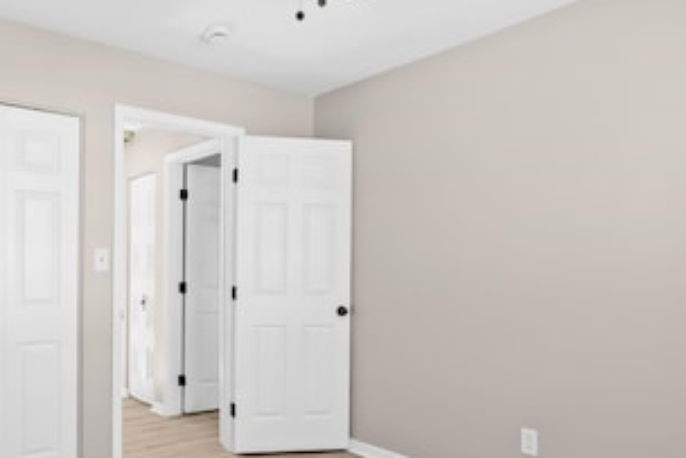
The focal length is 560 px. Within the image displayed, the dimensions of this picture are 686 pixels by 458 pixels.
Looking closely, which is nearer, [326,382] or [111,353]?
[111,353]

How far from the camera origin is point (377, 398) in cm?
382

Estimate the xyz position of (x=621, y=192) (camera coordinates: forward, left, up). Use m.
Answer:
(2.92, -1.27, 0.15)

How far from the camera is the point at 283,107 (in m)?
4.24

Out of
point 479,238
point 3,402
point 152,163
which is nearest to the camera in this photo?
point 3,402

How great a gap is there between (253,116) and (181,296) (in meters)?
1.74

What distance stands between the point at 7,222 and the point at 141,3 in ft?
4.43

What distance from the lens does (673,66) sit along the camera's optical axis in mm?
2817

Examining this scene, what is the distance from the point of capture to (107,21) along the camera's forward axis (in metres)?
2.96

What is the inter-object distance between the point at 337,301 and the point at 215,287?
147 centimetres

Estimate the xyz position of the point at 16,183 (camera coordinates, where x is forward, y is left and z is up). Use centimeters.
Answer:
(282, 180, 25)

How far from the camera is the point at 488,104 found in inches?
135

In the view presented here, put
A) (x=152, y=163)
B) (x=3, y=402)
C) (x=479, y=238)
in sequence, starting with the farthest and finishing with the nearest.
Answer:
(x=152, y=163) → (x=479, y=238) → (x=3, y=402)

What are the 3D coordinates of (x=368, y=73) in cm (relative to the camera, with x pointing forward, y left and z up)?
(401, -13, 105)

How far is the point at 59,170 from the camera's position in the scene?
2.98 m

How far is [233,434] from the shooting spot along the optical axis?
3.69 metres

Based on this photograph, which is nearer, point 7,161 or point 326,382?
point 7,161

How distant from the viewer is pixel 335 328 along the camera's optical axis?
3.97m

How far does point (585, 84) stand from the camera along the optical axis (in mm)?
3074

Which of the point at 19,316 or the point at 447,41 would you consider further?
the point at 447,41

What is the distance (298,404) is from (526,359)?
5.05 feet

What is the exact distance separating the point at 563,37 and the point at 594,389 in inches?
69.7

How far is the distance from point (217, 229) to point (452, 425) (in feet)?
8.76
